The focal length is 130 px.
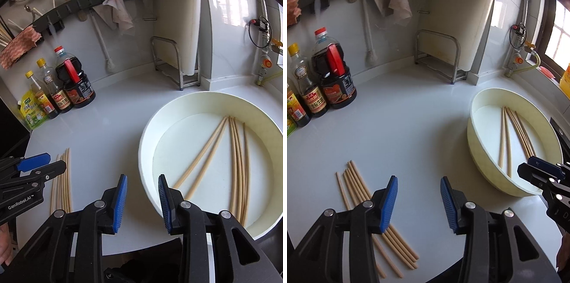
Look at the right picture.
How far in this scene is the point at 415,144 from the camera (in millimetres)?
291

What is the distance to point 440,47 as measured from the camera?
0.375 metres

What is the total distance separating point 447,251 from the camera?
0.174 meters

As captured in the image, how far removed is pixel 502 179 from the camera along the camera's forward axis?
0.614 ft

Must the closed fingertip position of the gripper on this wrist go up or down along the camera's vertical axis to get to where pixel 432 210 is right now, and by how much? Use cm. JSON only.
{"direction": "down", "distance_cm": 8.4}

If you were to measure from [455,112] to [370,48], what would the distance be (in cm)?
36.4

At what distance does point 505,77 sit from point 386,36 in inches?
23.07

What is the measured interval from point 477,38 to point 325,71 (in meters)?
0.435

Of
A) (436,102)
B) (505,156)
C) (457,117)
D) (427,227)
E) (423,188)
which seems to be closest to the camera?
(427,227)

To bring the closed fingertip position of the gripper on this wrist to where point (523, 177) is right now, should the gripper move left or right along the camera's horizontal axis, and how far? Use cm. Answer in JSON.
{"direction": "right", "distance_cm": 12.3}

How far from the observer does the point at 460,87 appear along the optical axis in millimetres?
433

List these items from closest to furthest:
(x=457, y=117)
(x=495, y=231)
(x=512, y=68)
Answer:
1. (x=495, y=231)
2. (x=457, y=117)
3. (x=512, y=68)

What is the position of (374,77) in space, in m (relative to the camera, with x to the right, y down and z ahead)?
(-0.204, -0.250, 0.443)

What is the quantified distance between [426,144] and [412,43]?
1.439 feet

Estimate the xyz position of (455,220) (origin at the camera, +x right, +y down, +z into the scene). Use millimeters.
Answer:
(17, 46, 68)

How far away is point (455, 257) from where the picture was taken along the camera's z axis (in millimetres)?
168

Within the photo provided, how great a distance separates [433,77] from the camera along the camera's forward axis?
18.01 inches

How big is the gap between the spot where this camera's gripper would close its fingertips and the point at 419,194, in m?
0.119

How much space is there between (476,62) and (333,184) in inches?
22.09

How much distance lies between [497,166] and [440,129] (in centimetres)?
17.1

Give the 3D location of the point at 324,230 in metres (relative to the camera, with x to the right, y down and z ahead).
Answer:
(-0.055, 0.048, 0.042)

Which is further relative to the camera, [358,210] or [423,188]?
[423,188]

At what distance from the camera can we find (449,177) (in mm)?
256

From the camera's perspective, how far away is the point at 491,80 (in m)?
0.496

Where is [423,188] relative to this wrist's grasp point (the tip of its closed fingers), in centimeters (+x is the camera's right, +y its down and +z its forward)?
(0.1, 5.0, 11.0)

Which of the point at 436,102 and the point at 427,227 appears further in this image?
the point at 436,102

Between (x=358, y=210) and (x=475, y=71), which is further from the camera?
(x=475, y=71)
